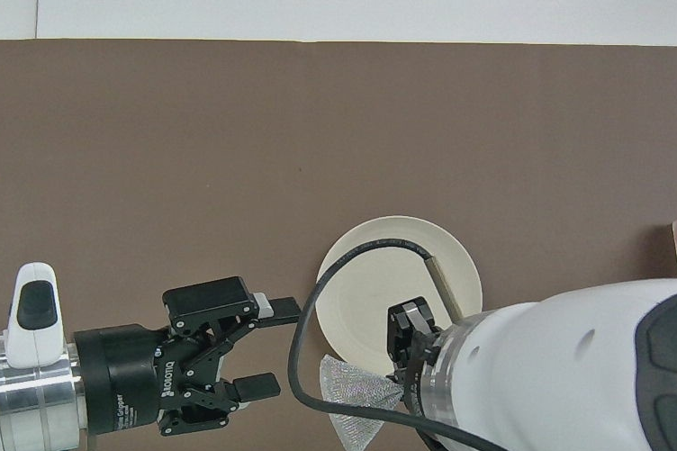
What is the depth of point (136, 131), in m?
0.886
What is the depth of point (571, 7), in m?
0.910
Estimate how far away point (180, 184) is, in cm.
88.0
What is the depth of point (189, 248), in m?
0.872
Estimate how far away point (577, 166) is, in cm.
87.9
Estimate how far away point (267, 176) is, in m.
0.880
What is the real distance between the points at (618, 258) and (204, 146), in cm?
60.6
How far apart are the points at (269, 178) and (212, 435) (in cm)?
36.7
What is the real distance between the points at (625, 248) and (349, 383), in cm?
58.7
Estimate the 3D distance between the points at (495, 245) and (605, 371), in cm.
71.1
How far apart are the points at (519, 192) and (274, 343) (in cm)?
41.0
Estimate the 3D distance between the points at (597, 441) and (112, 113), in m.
0.841
